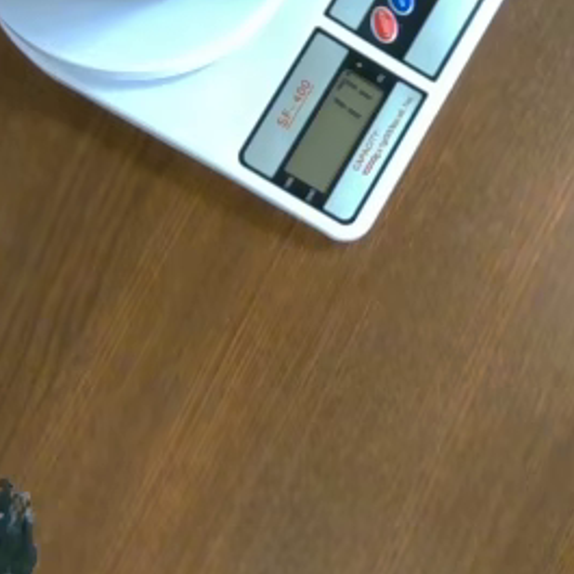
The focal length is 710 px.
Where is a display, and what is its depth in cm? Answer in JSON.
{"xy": [343, 118], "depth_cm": 29.9}
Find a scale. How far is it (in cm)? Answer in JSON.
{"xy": [280, 57], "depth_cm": 29.7}
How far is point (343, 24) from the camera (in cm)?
30.1
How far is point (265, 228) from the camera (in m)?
0.31
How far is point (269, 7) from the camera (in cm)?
29.2
